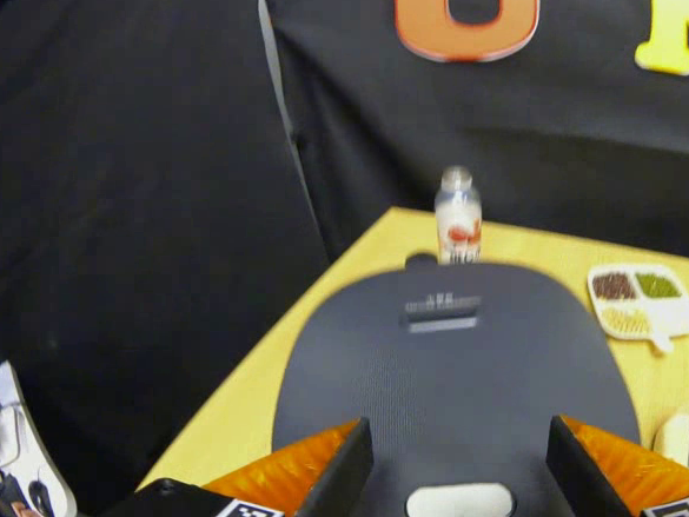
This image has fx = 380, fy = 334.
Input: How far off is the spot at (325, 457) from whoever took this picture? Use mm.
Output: ~122 mm
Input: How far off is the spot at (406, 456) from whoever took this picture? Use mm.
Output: ~160 mm
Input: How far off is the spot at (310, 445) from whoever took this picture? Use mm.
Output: ~130 mm
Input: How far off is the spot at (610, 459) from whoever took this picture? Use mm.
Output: ~86 mm
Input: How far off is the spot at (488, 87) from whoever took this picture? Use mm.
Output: ~558 mm
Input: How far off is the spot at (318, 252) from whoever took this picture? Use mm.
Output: ~1106 mm
